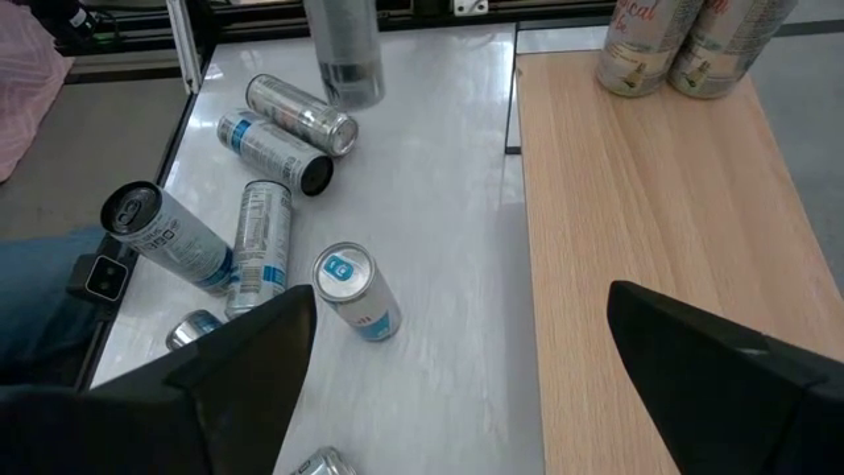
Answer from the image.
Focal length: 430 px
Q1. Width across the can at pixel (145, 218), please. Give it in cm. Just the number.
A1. 5.5

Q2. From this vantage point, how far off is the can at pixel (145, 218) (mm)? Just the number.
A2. 359

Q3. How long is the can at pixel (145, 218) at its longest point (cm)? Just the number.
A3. 13.0

